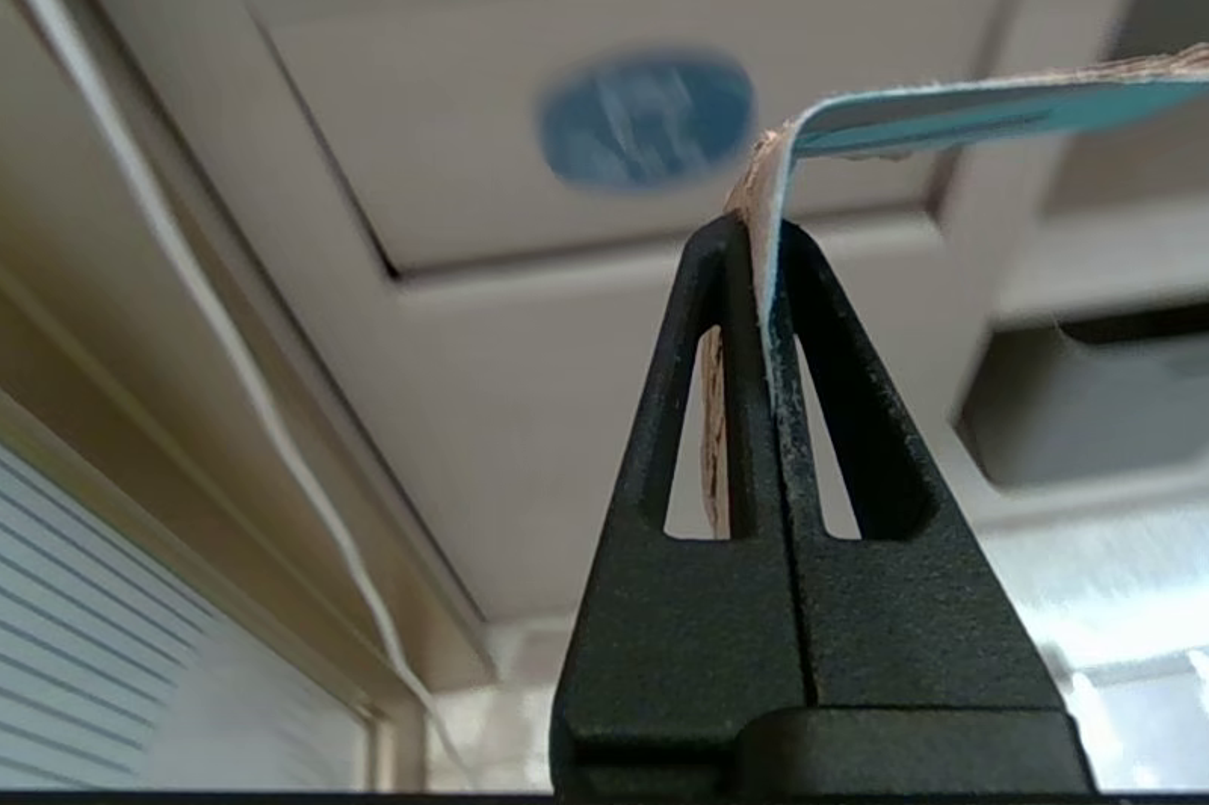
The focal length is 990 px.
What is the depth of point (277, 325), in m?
0.490
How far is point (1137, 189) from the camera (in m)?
0.700
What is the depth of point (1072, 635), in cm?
95.3
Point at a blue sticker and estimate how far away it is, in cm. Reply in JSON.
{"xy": [644, 118], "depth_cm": 45.0}
